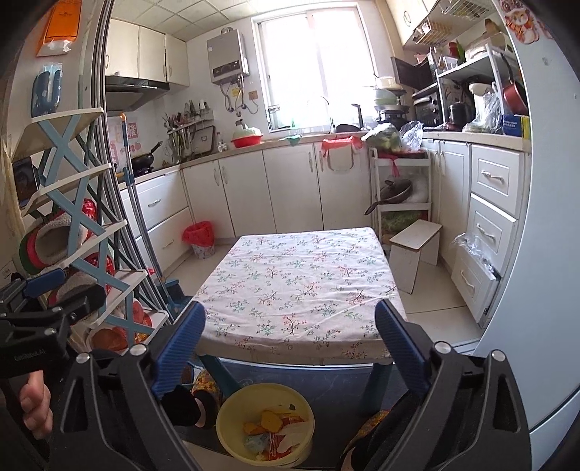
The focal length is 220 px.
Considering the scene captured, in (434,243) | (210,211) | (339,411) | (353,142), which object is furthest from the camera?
(210,211)

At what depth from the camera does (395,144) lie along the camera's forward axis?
1083 millimetres

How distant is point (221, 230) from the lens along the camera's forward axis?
1.849 metres

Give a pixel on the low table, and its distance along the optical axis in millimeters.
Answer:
(301,286), 528 millimeters

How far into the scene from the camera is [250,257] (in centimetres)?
70.8

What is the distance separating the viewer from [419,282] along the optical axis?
1045 millimetres

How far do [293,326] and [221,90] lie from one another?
2248 mm

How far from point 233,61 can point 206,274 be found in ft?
6.198

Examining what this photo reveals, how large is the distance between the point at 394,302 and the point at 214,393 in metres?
0.640

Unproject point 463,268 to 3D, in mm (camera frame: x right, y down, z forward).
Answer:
(769, 115, 767)

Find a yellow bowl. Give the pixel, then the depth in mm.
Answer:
(232, 409), 420 mm

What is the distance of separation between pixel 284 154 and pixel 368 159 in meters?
0.583

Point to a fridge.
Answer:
(544, 254)

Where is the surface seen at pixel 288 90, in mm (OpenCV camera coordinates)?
(-19, -1450, 1767)

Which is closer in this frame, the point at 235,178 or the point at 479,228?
the point at 479,228

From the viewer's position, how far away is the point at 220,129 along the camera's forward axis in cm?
194.5

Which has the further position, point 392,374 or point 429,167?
point 429,167

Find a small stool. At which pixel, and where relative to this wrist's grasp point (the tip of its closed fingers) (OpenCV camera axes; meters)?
(417,250), offset (0.583, 0.000, 0.776)

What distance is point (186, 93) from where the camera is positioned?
1.794 m

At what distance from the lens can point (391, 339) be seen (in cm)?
9.0

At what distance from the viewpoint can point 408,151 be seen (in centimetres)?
108.5
